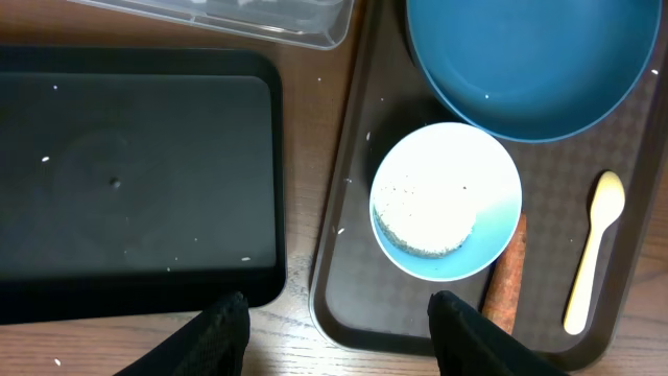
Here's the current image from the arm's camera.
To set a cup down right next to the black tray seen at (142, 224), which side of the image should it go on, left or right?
left
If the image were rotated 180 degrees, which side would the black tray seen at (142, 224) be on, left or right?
right
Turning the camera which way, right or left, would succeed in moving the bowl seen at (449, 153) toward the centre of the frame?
right
